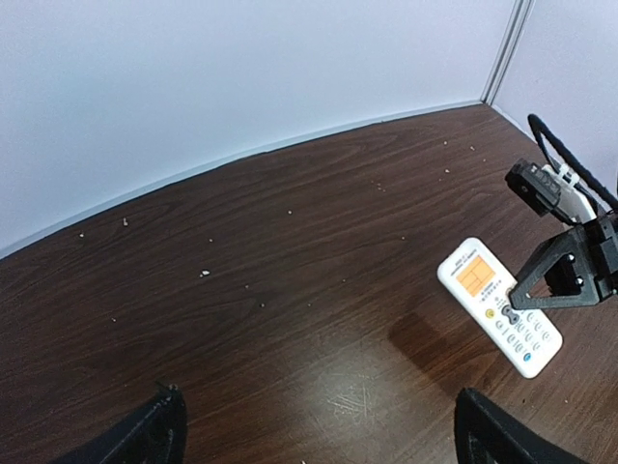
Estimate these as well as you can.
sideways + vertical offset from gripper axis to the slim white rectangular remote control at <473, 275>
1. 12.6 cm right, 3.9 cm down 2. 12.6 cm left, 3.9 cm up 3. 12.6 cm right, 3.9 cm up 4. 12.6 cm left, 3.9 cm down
1
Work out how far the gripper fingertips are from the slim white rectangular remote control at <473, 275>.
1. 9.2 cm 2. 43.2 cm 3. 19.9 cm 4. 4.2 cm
3
